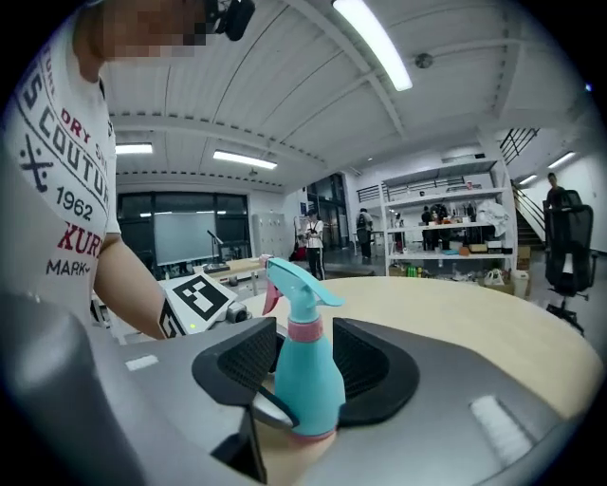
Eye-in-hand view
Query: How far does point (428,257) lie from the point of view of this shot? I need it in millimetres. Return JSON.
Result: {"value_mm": 1640}
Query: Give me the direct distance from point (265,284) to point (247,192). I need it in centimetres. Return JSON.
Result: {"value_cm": 262.9}
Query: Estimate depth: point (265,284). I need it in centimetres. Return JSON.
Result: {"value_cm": 317.5}
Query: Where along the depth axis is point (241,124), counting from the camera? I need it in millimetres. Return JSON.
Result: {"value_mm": 1693}
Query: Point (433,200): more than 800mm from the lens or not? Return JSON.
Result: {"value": true}
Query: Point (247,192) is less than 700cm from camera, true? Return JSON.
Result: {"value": true}
